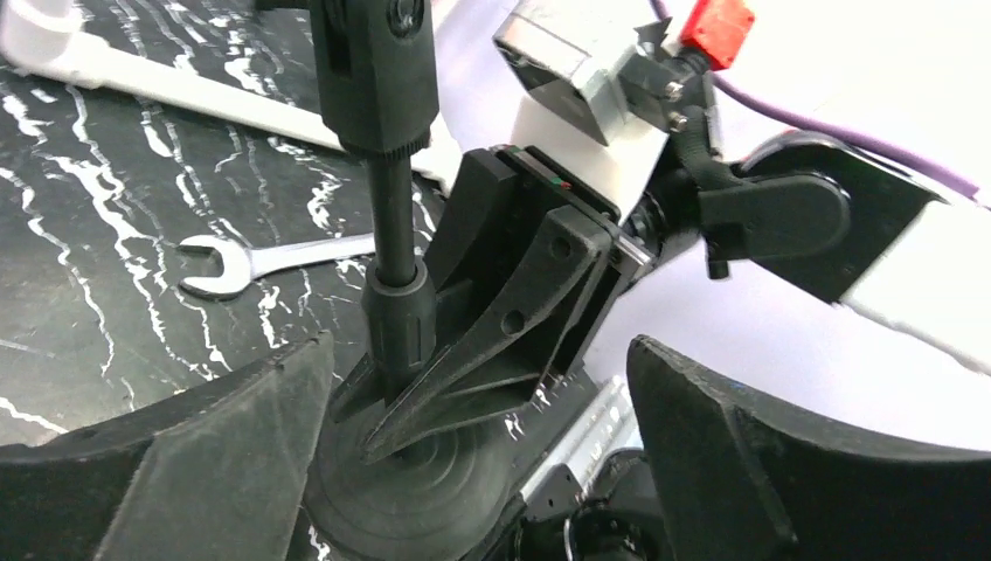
- fingertip-to-handle at (304, 254) distance: 29.1 centimetres
- TCP lateral offset to the silver wrench at (249, 263): 16.6 centimetres left
- the white pipe at (46, 43) forward offset from the fingertips along the gripper's pointing direction: 22.3 centimetres
- the white pipe at (46, 43) left/right of gripper: Left
